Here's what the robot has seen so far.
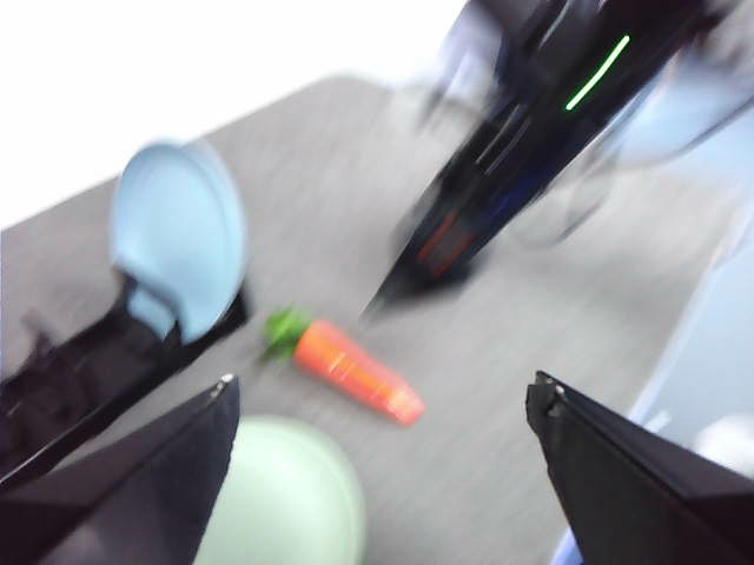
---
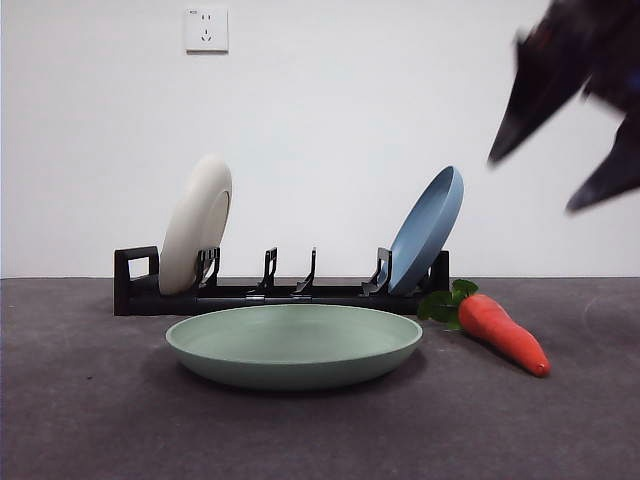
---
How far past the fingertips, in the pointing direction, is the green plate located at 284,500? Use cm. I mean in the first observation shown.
about 24.0 cm
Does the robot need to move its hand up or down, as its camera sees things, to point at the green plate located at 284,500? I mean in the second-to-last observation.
down
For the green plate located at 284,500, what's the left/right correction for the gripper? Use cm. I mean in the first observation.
left by 8.4 cm
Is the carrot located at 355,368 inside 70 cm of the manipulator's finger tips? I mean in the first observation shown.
yes
